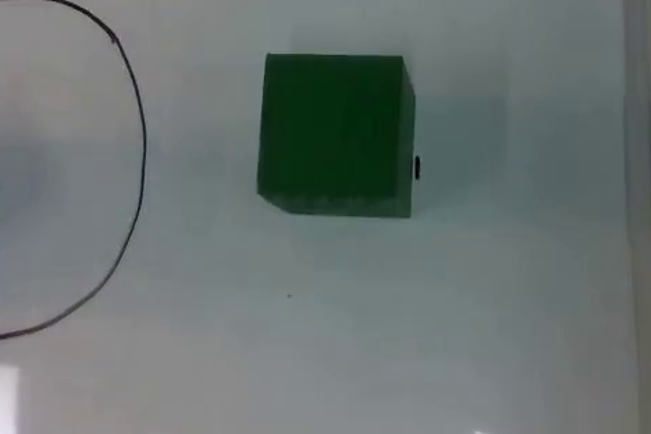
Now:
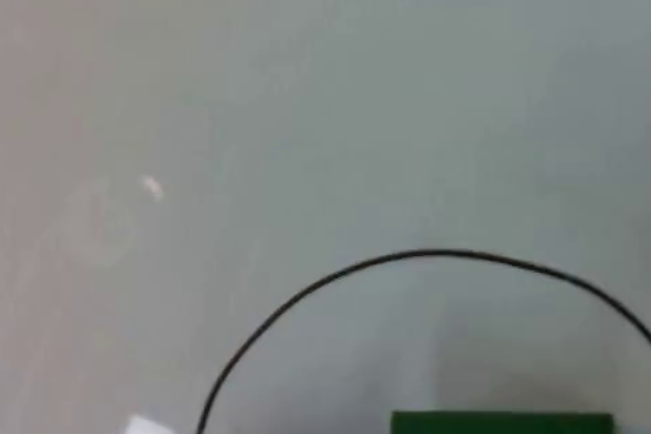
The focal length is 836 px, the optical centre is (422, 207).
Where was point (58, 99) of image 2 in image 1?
out of view
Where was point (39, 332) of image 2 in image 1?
out of view
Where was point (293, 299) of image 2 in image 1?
out of view
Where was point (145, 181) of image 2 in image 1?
out of view
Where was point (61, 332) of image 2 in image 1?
out of view
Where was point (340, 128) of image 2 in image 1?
out of view
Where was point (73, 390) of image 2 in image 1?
out of view
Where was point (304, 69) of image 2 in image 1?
out of view
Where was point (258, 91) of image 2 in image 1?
out of view
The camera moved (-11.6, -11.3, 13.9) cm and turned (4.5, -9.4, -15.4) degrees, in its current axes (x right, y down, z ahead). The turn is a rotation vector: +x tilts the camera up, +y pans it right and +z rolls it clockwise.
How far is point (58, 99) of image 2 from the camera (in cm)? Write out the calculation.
In image 1: out of view, so can't triangulate
Estimated depth ≈ 29.9 cm
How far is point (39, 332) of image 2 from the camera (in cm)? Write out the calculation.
In image 1: out of view, so can't triangulate
Estimated depth ≈ 27.7 cm
